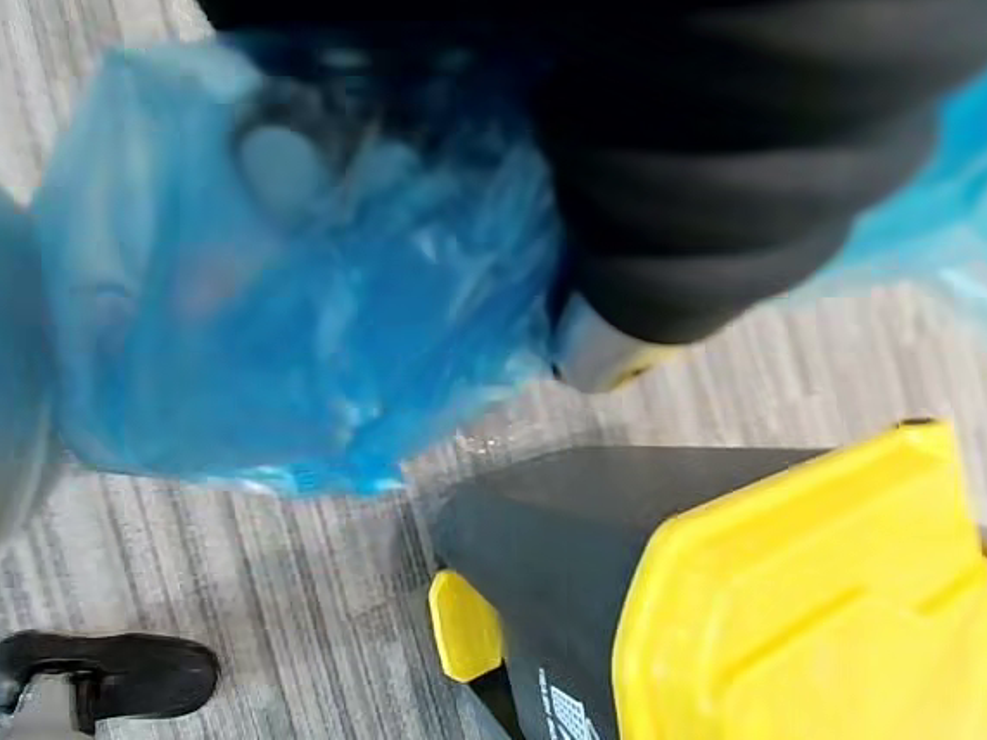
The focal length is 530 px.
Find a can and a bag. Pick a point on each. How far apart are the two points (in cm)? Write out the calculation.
Can: pixel (735, 602), depth ≈ 27.0 cm
Bag: pixel (284, 310), depth ≈ 7.9 cm
Gap across the image ≈ 21.2 cm
Depth gap = 27.0 - 7.9 = 19.1 cm
Straight-line distance = √(gap across the image² + depth gap²) = √(21.2² + 19.1²) = 28.5 cm
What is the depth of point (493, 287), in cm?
8.3
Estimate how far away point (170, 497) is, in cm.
52.3
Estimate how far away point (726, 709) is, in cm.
25.5
